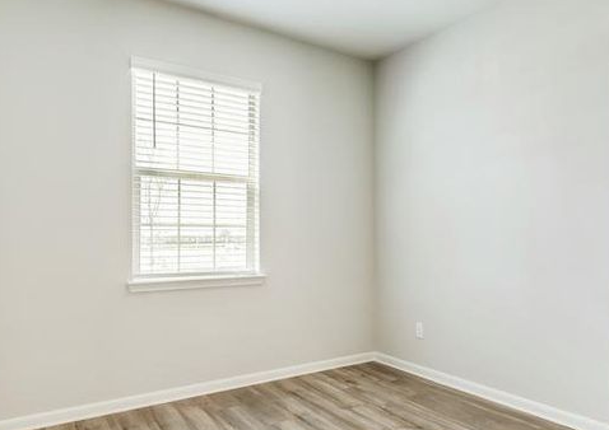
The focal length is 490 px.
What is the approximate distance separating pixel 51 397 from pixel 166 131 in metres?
1.85

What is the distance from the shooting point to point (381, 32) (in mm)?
3932

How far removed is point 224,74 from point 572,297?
289 cm

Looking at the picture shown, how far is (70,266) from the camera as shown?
3.24 metres

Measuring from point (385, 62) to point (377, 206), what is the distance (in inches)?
51.8

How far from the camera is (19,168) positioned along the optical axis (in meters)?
3.13

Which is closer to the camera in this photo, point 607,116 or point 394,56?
point 607,116

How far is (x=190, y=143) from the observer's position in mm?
3694

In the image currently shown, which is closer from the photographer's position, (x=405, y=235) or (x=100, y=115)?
(x=100, y=115)

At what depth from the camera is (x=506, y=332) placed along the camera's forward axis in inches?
126

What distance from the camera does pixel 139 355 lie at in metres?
3.43

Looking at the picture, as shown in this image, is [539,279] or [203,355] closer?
[539,279]

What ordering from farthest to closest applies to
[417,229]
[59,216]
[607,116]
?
[417,229], [59,216], [607,116]

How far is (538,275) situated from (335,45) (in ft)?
8.34

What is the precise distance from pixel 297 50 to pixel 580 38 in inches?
87.3

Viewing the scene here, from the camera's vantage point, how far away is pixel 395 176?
4.29 m

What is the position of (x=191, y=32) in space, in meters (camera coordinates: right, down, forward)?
(-0.79, -1.31, 3.70)

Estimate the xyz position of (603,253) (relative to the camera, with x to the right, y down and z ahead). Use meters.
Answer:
(1.71, 0.22, 2.60)

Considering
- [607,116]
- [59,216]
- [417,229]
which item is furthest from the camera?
[417,229]

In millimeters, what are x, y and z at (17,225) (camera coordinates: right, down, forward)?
(-1659, 70, 3102)

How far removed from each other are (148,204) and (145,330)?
0.86m

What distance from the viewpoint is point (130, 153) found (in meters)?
3.45

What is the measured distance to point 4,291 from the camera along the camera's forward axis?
3.06 m
